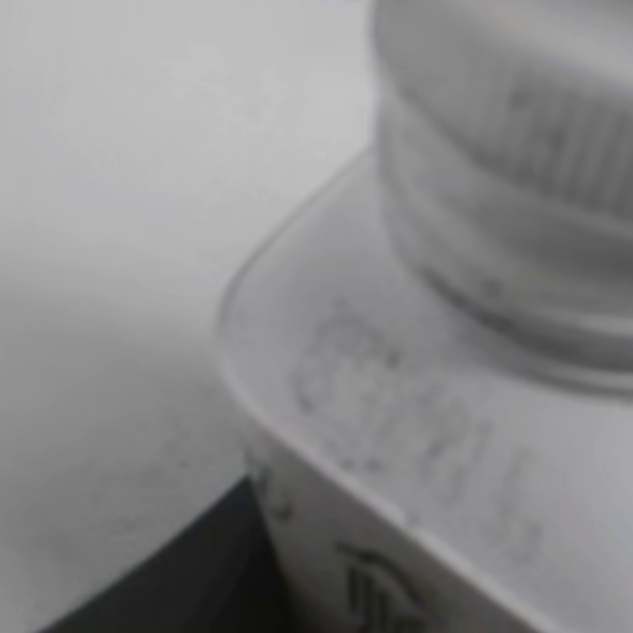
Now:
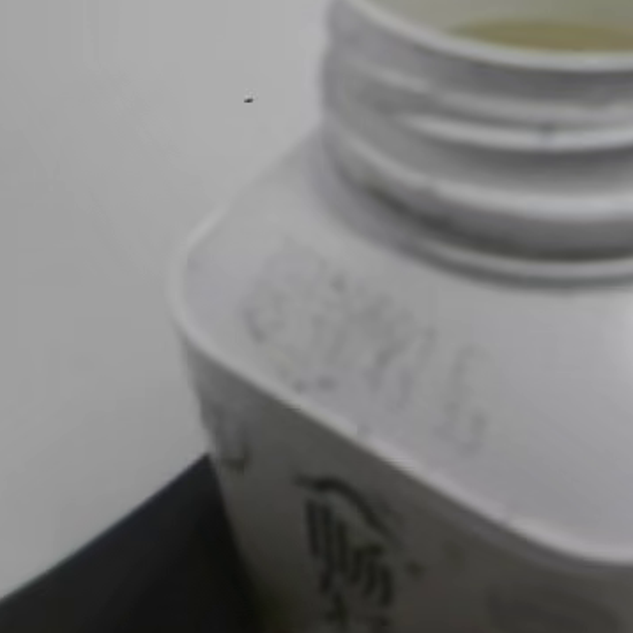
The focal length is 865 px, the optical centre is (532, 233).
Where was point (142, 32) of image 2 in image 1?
out of view
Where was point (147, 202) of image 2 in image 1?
out of view
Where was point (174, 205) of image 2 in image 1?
out of view
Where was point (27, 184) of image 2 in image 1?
out of view
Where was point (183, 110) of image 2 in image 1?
out of view
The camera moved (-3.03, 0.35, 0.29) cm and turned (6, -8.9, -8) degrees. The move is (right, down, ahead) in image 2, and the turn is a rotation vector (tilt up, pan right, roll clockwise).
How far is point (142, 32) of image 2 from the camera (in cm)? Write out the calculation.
Same point in image 1: out of view, so can't triangulate
Depth ~ 24.8 cm
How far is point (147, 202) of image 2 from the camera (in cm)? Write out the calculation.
Same point in image 1: out of view, so can't triangulate
Depth ~ 19.5 cm
